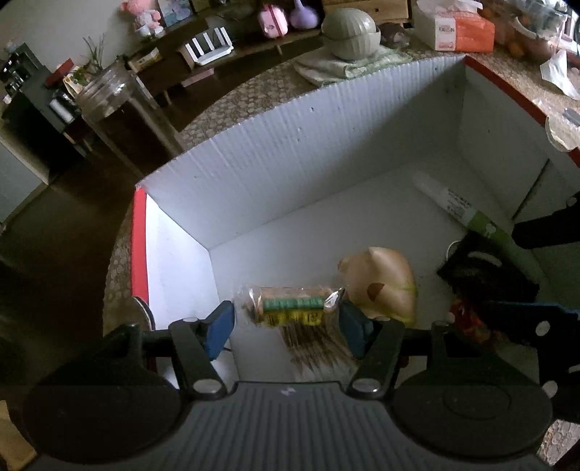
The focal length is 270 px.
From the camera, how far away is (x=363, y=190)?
237 mm

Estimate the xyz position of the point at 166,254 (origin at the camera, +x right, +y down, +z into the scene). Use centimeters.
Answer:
(-8.3, 0.9, 17.3)

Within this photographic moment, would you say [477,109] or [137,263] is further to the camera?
[477,109]

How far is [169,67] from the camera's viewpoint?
4.279 feet

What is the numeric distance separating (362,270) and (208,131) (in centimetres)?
31.6

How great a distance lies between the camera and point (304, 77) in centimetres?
36.4

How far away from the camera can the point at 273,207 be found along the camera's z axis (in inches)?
9.22

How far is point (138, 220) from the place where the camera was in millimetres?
154

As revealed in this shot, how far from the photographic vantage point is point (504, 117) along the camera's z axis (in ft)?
0.46

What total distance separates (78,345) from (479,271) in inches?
59.09

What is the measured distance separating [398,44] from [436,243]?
0.37 meters

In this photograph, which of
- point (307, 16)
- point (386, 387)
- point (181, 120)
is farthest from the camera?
point (181, 120)

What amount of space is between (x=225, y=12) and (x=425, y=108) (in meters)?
1.75

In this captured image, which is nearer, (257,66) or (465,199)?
(465,199)

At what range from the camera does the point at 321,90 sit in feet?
0.51

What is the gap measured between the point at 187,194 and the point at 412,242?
0.589 feet

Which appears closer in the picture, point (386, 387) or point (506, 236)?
point (386, 387)

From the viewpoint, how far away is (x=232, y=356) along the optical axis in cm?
20.0

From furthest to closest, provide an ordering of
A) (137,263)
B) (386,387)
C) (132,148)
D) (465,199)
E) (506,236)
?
(132,148) > (465,199) > (506,236) > (137,263) > (386,387)

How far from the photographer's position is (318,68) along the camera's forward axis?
350mm

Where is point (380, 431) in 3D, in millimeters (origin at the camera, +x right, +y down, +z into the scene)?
(19, 39, 44)

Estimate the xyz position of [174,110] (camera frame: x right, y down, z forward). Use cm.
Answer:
(-72.9, -84.0, 149.2)

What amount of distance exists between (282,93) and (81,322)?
1.37 meters
